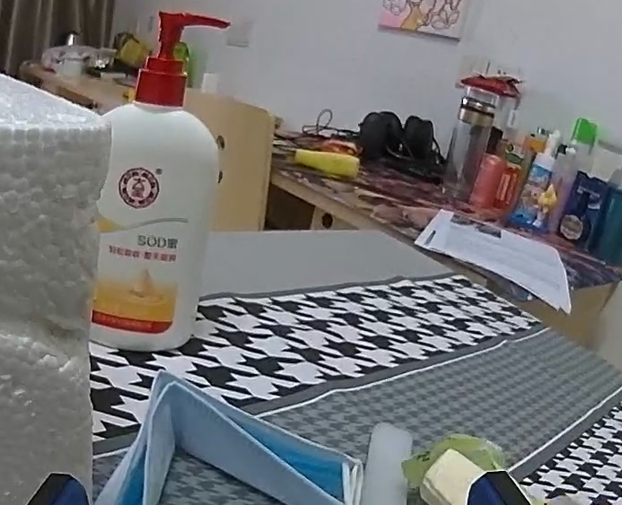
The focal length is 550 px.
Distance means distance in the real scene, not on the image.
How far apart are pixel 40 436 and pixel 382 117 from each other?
122.5cm

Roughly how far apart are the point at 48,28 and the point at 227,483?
3527 millimetres

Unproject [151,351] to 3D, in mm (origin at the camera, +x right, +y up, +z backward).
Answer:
(-97, -59, -323)

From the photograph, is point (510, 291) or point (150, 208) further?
point (510, 291)

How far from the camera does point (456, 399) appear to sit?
1.167 feet

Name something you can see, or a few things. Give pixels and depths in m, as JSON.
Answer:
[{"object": "cluttered side desk", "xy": [521, 204], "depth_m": 1.098}, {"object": "lotion pump bottle", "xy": [153, 215], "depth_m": 0.291}, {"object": "houndstooth cloth", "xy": [342, 322], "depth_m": 0.426}, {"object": "white foam stick", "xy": [381, 501], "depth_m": 0.232}, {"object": "blue face mask", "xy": [235, 457], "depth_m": 0.227}]

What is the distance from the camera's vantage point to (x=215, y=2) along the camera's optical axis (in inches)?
87.67

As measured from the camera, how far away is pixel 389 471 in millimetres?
254

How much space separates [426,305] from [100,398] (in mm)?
325

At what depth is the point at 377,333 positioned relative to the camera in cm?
42.4

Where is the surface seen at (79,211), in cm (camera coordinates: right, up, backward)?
(-4.6, 0.9, -10.3)

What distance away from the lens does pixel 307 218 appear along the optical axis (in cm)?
106.6

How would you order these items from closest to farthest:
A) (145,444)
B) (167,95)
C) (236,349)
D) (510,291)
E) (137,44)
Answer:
(145,444) < (167,95) < (236,349) < (510,291) < (137,44)

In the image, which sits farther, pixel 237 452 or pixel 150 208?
pixel 150 208

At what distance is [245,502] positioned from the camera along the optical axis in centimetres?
22.5

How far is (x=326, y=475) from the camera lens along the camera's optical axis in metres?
0.213

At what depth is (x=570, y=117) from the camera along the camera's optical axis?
1.116 meters

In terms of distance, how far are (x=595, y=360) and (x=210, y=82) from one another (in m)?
1.590
